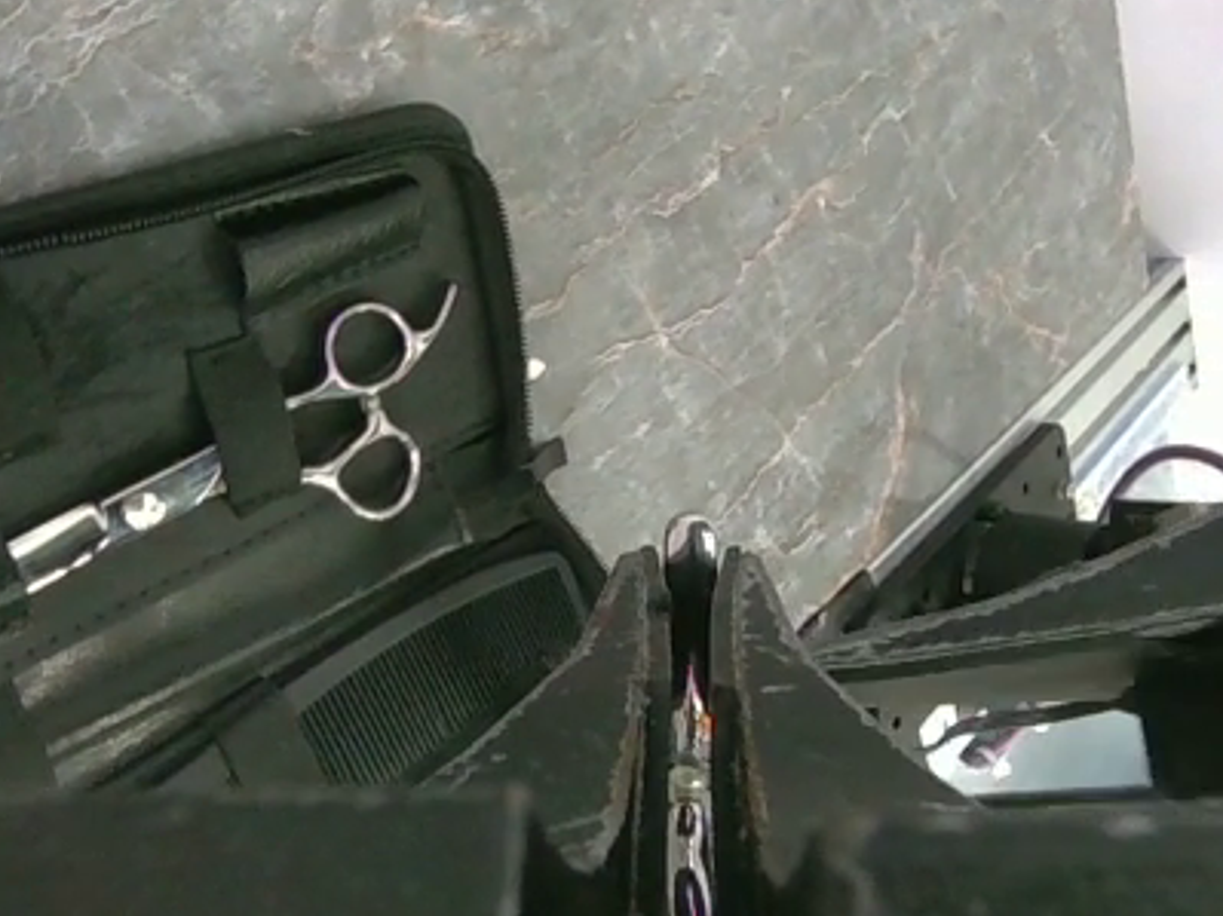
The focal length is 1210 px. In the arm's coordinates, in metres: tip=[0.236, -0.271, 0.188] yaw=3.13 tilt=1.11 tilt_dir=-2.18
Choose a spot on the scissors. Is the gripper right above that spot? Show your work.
Scissors: pixel (62, 543)
Where the gripper would land: (132, 490)
Offset right in the image ~ -0.014 m
Offset up in the image ~ -0.010 m
Image right, in the arm's axes = (cos(yaw), sin(yaw)) = (cos(3.13), sin(3.13)) = (-1.000, 0.012)
Image up, in the arm's axes = (-sin(yaw), cos(yaw)) = (-0.012, -1.000)
Move = offset right * image right + offset up * image up = -0.014 * (-1.000, 0.012) + (-0.010) * (-0.012, -1.000) = (0.014, 0.010) m
New position = tip + move = (0.236, -0.271) + (0.014, 0.010) = (0.250, -0.261) m
Length of the move = sqrt(0.014**2 + 0.010**2) = 0.017 m
Lined up (within 0.02 m)? 0.017 < 0.02, so yes
